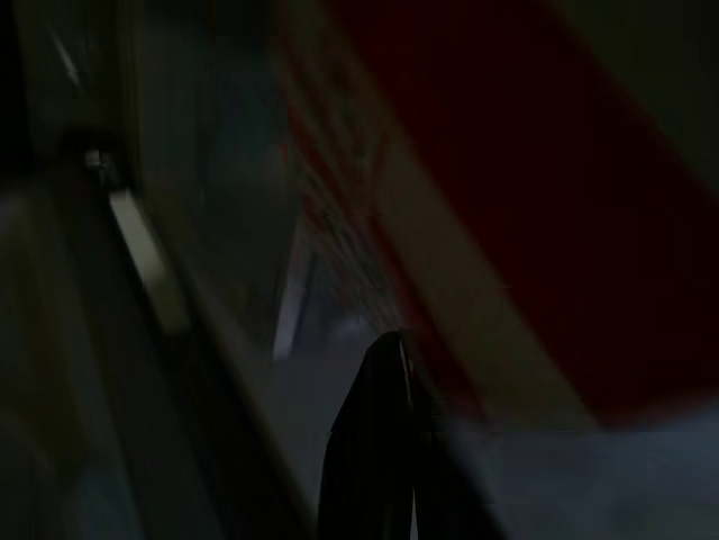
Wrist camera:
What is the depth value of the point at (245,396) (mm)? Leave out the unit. 268
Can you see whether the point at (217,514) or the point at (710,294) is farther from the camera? point at (217,514)
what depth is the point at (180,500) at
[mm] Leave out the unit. 219
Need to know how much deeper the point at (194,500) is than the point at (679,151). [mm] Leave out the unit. 145
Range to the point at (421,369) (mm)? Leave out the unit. 82
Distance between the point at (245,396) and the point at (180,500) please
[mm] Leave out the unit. 64
